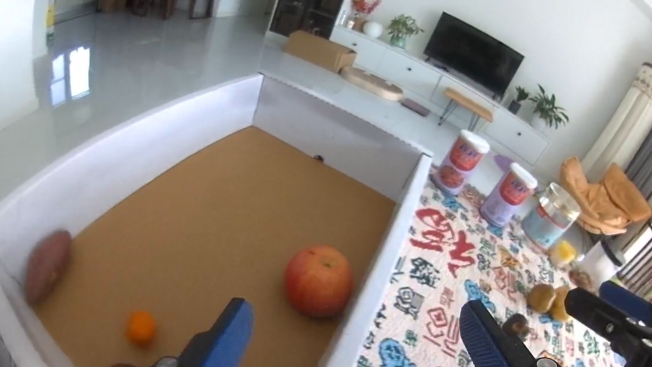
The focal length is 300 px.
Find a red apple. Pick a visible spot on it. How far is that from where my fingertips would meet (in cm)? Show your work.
Where the fingertips would meet: at (353, 299), depth ~ 13.1 cm
Red apple: at (318, 277), depth ~ 25.8 cm
Ahead = object depth - fingertip depth = 25.8 - 13.1 = 12.7 cm
Right of the fingertips ~ -3.0 cm
Down from the fingertips ~ 1.5 cm
Straight-line distance = sqrt(ahead**2 + right**2 + down**2) = sqrt(12.7**2 + (-3.0)**2 + 1.5**2) = 13.1 cm
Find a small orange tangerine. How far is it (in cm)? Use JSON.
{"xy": [141, 326], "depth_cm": 19.5}
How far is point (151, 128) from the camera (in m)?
0.274
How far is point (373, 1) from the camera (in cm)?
240.4
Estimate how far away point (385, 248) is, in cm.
25.3
